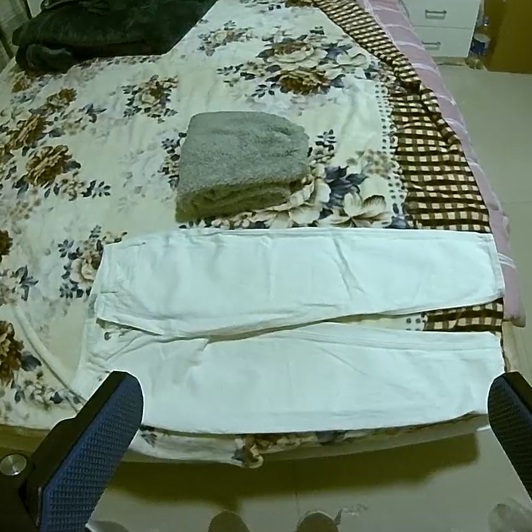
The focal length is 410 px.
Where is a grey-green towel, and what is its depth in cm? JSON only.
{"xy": [241, 162], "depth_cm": 86.8}
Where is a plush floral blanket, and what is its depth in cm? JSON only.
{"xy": [62, 164], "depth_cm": 102.8}
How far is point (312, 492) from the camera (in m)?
1.050
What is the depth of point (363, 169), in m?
0.961
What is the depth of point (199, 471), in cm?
107.3
